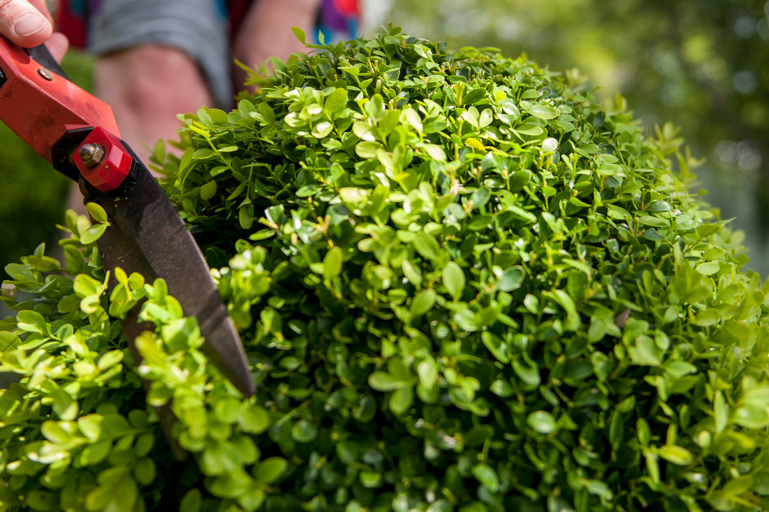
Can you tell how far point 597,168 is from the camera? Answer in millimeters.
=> 467 millimeters
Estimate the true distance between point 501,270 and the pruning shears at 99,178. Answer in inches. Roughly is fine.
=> 9 inches
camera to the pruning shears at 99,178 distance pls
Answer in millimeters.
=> 480 millimeters
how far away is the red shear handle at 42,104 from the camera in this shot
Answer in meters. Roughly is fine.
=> 0.50 meters
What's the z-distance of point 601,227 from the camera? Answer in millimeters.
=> 451 millimeters
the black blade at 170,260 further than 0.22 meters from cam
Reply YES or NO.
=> YES
